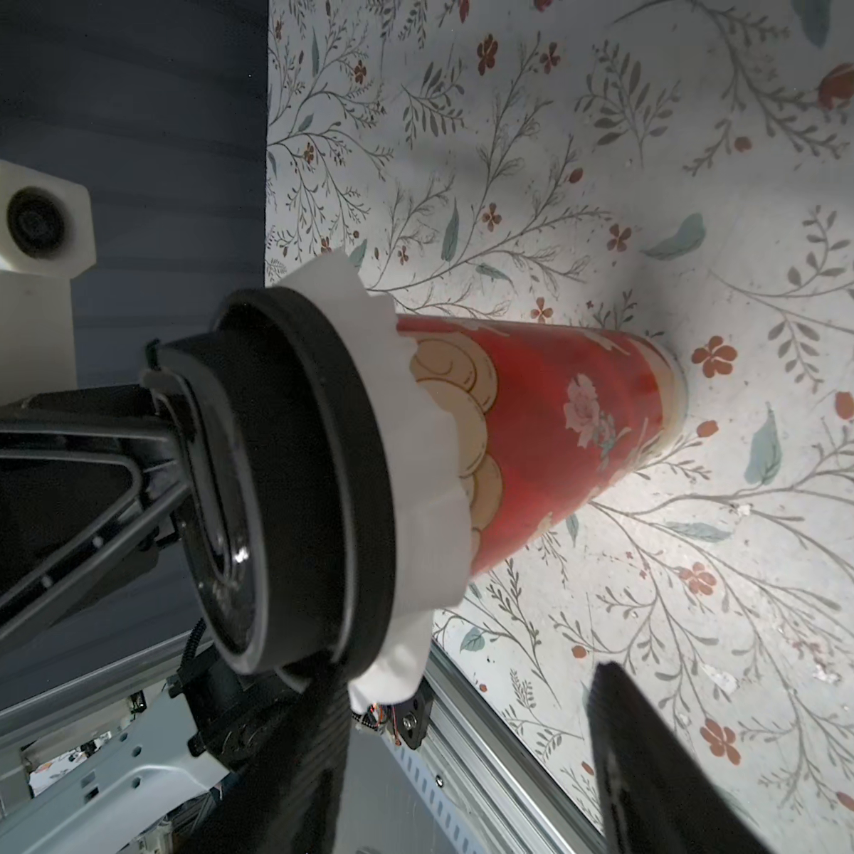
Side of the black lid at (x=286, y=520) with respect to the end effector: left or right? Answer in a sentence.
I'm going with left.
From the fingertips, how far forward (along the gripper axis) is the black lid at (x=286, y=520)? Give it in inches. Answer in a sentence.
That'd be 0.3 inches.
vertical offset of the black lid at (x=286, y=520) from the tool axis in the gripper's own frame? Give it in inches. Tell me briefly.
A correction of 1.3 inches up.
